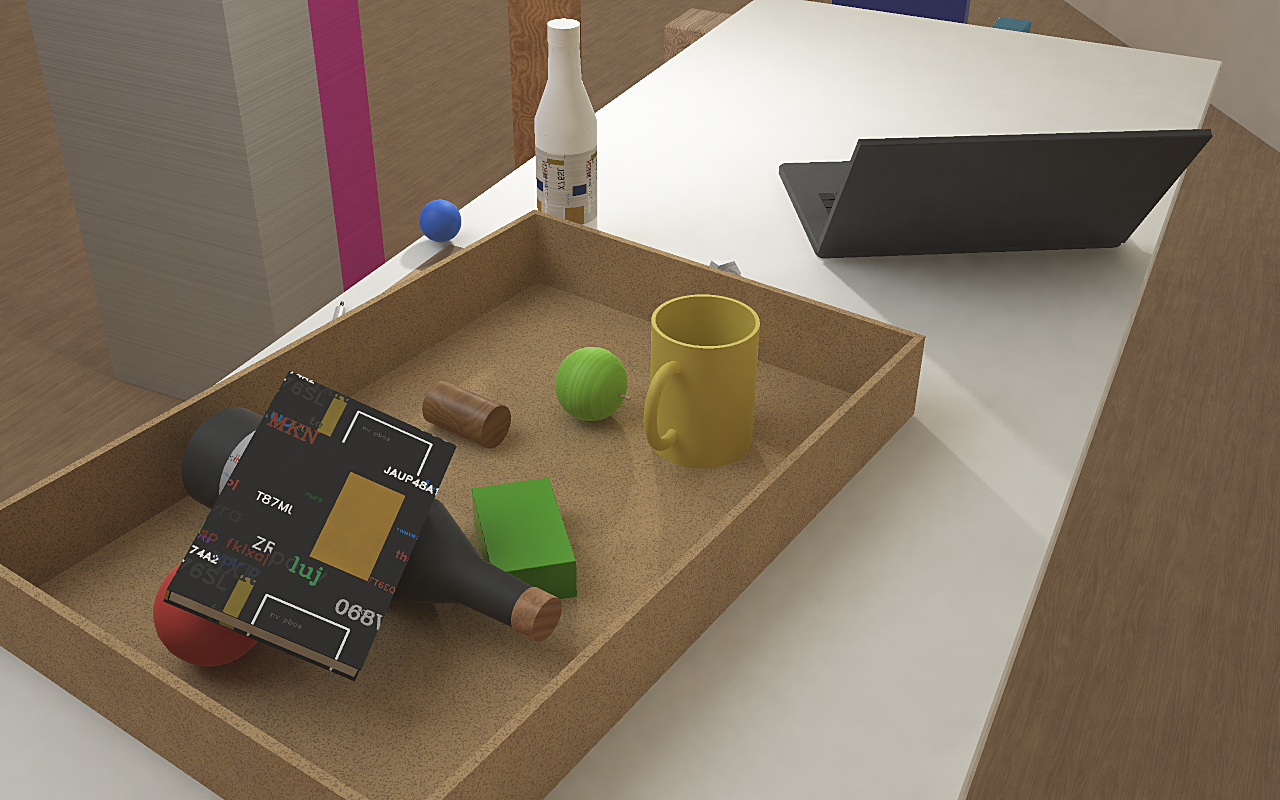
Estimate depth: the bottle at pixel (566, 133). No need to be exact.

approx. 126 cm

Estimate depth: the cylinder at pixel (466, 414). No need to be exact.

approx. 105 cm

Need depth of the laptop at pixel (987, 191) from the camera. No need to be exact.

approx. 125 cm

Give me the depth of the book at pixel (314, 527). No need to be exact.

approx. 82 cm

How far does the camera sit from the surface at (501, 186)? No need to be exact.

approx. 149 cm

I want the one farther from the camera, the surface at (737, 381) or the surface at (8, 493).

the surface at (8, 493)

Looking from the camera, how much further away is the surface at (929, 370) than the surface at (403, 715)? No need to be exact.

approx. 35 cm

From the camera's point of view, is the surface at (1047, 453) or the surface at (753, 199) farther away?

the surface at (753, 199)

